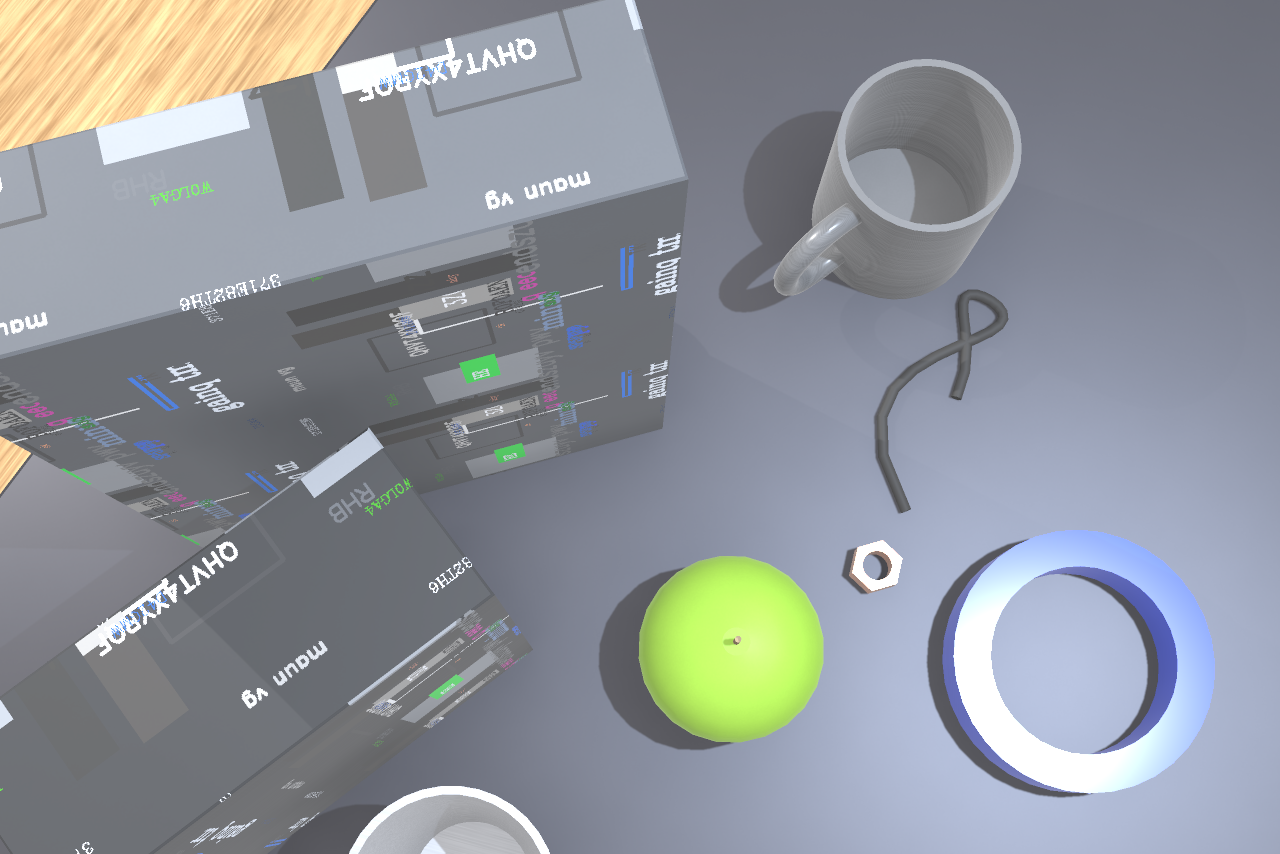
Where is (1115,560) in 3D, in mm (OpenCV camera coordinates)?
(196, 55, 665)

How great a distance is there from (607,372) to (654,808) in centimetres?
19.8

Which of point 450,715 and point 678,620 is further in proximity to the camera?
point 450,715

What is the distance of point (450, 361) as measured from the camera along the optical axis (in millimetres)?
509

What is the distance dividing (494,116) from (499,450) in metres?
0.257

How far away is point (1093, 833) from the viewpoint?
0.665m

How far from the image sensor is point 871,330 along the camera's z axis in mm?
710

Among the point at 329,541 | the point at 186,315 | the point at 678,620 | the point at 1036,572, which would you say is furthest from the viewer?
the point at 1036,572

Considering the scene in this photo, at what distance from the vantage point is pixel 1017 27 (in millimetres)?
742

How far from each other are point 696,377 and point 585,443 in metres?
0.059

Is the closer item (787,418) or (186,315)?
(186,315)

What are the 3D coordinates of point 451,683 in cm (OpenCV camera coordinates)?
(-6.9, 9.4, 59.0)

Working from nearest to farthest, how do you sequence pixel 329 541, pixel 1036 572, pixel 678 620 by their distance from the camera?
pixel 329 541, pixel 678 620, pixel 1036 572

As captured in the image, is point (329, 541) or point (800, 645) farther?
point (800, 645)

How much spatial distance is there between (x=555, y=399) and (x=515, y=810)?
0.149 meters

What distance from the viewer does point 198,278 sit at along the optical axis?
40.2 cm

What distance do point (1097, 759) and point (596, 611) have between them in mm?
212

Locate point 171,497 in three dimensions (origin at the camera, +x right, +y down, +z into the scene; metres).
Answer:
(-0.168, 0.025, 0.578)

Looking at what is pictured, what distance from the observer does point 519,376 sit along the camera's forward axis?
0.550 metres

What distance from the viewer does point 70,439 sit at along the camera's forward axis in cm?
47.8

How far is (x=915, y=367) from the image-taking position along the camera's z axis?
702mm

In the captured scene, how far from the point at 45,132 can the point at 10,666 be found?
1076 millimetres

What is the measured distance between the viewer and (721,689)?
2.011 feet
